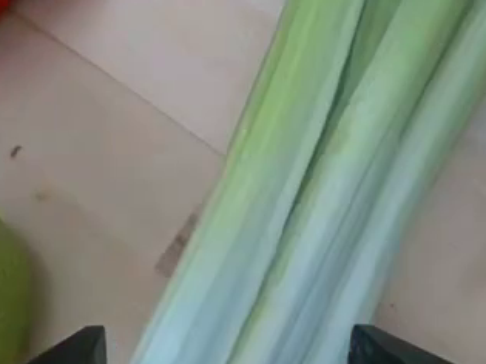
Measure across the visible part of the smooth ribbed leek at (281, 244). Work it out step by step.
Physical size ≈ 5.0 cm
Endpoints: (205, 206), (380, 294)
Apparent size = sqrt((380 - 205)^2 + (294 - 206)^2) = 196 px
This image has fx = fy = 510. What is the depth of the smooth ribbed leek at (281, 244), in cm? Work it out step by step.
Depth = focal length * physical size / apparent size = 510 * 5.0 / 196 = 13.0 cm
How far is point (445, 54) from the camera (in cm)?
12.0
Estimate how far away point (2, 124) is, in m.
0.19
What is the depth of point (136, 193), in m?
0.17
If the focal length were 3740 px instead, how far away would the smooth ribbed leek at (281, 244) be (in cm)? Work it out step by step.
Depth = focal length * physical size / apparent size = 3740 * 5.0 / 196 = 95.4 cm
